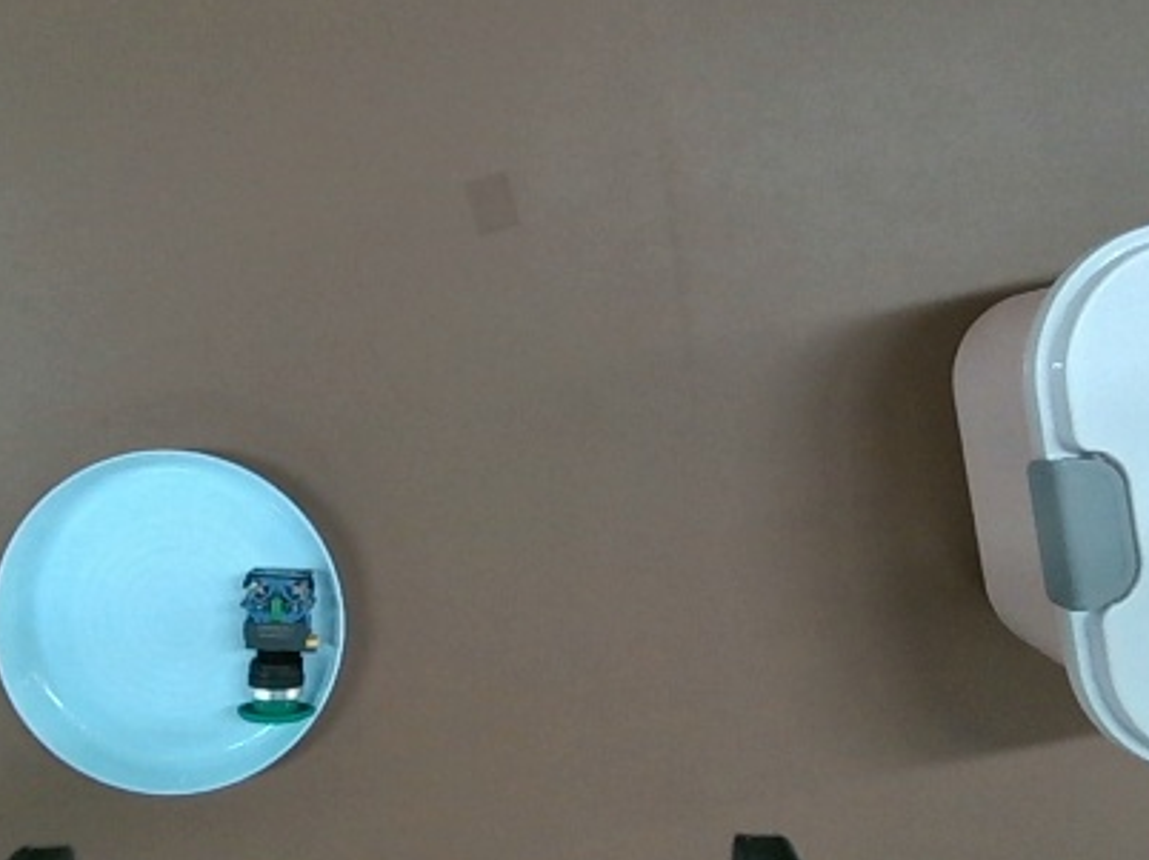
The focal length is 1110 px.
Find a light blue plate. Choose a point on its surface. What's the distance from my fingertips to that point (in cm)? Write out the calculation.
Where the fingertips would meet: pixel (410, 859), depth ≈ 16.4 cm
Light blue plate: pixel (118, 584), depth ≈ 59.8 cm
Ahead = object depth - fingertip depth = 59.8 - 16.4 = 43.4 cm
Right of the fingertips ≈ -18.5 cm
Down from the fingertips ≈ 1.5 cm
Straight-line distance = sqrt(ahead^2 + right^2 + down^2) = sqrt(43.4^2 + (-18.5)^2 + 1.5^2) = 47.2 cm
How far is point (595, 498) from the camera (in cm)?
60.6
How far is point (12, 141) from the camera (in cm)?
58.5
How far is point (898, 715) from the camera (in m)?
0.619
